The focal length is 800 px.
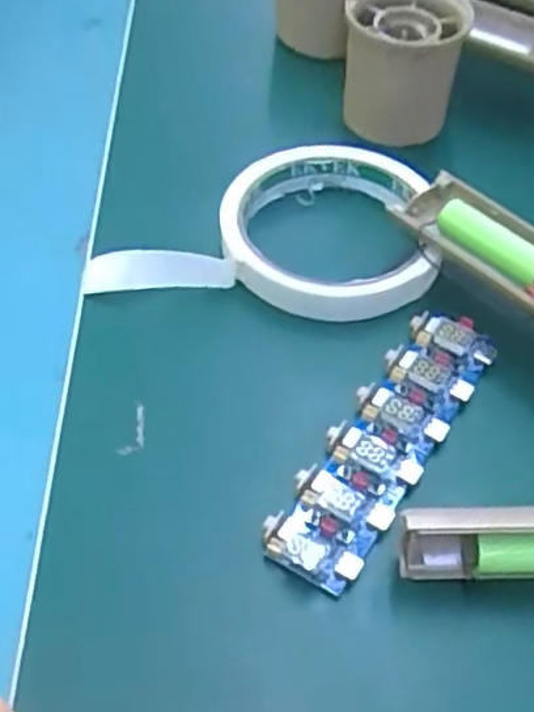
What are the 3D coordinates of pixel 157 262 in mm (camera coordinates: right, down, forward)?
(-43, -36, 330)

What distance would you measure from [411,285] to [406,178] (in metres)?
0.064

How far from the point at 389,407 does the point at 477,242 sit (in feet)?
0.255

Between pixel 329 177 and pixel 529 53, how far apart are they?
12.7 centimetres

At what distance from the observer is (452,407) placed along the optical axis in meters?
0.298

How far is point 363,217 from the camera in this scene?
0.368m

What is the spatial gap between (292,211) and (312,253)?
2.1 centimetres

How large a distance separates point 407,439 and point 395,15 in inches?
8.26

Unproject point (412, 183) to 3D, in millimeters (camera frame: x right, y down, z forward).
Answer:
(65, -75, 365)

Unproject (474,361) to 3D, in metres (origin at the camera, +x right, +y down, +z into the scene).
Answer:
(0.080, 0.003, 0.308)

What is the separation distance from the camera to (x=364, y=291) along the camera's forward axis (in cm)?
32.1

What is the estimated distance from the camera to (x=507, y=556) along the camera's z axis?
23.8 cm

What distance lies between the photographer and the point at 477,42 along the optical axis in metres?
0.396

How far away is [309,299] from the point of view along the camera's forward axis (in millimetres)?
326

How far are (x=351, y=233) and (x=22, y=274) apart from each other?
1121 millimetres

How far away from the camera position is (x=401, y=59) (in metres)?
0.370

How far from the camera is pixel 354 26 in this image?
1.228 ft

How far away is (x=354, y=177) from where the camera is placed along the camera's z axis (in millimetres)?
371
